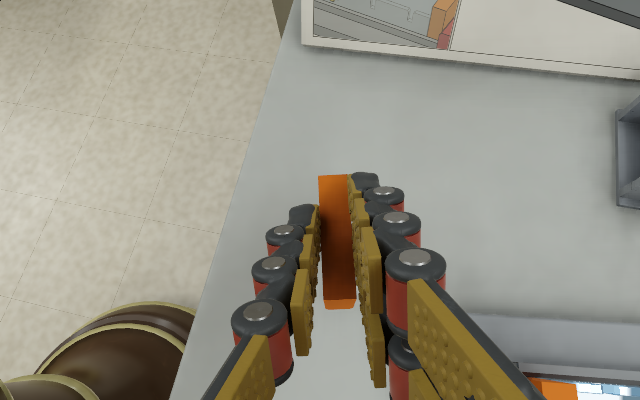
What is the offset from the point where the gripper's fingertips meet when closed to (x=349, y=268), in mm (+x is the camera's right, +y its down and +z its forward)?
(6, 14, 8)

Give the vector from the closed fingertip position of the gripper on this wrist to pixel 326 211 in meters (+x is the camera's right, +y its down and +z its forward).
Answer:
(-0.004, -0.011, 0.018)

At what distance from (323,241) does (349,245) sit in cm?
1.2

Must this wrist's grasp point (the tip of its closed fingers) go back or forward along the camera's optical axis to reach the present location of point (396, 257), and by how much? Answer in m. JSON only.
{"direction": "back", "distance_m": 0.067}

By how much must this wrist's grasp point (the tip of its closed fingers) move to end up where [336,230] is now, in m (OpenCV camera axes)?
(0.001, -0.002, 0.015)

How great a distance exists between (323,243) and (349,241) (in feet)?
0.038

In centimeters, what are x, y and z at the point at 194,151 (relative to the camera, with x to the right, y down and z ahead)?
(-39.7, -15.3, 128.6)

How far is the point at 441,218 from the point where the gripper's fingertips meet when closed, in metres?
0.118

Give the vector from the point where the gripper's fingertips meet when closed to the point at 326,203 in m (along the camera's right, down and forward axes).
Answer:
(-0.004, -0.014, 0.019)

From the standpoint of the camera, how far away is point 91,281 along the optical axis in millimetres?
1167

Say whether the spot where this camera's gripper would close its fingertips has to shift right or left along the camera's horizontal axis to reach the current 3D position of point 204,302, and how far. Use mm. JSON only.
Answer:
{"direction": "left", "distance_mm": 79}

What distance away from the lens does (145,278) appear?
1.156 metres

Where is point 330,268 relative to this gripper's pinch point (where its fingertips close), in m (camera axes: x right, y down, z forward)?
(-0.002, 0.014, 0.009)

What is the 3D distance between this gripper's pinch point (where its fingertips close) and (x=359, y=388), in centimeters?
11.3

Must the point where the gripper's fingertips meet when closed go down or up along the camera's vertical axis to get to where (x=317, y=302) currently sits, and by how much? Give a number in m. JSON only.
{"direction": "down", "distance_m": 0.047}

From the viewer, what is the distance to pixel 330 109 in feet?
0.975

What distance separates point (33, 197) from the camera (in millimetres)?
1278

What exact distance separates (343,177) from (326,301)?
0.188 ft

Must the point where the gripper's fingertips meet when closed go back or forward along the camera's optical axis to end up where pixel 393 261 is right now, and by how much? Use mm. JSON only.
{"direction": "back", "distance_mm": 68}

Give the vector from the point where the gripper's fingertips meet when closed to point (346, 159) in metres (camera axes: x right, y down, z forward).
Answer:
(0.012, -0.044, 0.114)
